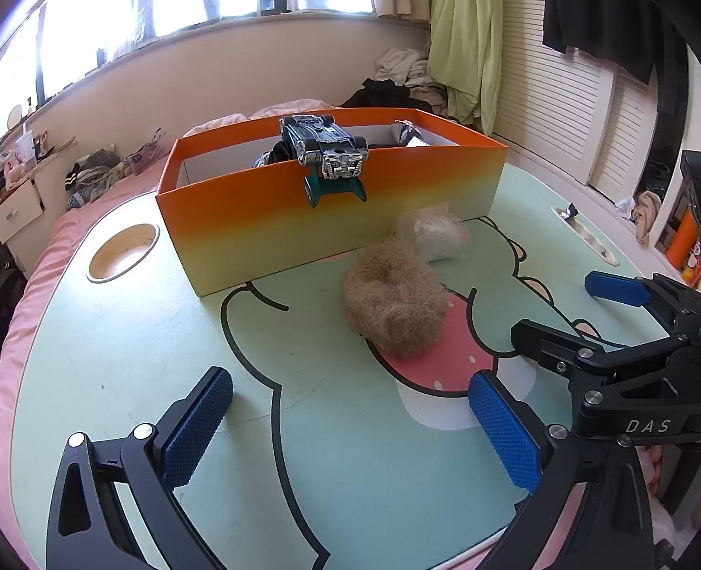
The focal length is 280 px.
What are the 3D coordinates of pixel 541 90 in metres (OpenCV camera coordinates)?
(0.695, -0.711, 0.655)

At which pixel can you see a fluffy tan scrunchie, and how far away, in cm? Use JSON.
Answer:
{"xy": [394, 301], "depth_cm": 11.2}

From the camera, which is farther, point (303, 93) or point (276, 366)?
point (303, 93)

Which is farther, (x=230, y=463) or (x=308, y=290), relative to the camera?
(x=308, y=290)

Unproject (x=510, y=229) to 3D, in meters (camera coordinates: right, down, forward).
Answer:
(0.141, -0.050, 0.216)

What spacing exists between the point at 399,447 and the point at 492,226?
7.62 inches

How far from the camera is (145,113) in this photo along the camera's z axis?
2.767 feet

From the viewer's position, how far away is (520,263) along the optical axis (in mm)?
181

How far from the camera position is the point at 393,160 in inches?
5.66

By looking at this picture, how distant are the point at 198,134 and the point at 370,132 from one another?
0.537ft

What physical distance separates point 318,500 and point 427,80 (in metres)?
1.441

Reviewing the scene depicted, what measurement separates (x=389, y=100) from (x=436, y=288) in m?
1.192

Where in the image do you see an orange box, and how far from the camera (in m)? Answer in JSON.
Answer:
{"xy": [333, 223], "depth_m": 0.157}

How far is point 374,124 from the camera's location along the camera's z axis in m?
0.249

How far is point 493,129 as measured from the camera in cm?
95.5

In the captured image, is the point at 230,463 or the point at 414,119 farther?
the point at 414,119

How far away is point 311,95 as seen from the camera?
3.641 feet

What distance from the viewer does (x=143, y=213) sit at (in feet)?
0.746

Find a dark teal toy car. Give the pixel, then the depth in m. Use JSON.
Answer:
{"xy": [326, 155], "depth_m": 0.104}

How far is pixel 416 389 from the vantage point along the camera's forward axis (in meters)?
0.115

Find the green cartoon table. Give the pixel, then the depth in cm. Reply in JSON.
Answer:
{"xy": [123, 351], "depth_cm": 11.8}
